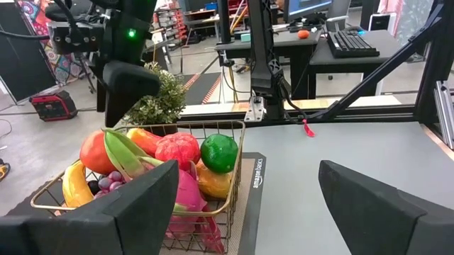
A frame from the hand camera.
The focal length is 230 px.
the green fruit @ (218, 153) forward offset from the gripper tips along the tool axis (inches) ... 10.0
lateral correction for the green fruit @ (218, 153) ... left
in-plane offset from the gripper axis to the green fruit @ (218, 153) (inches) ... left 1.2, down 4.5
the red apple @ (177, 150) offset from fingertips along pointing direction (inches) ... 9.2
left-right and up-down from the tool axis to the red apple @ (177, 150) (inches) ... left 3.6, down 3.9
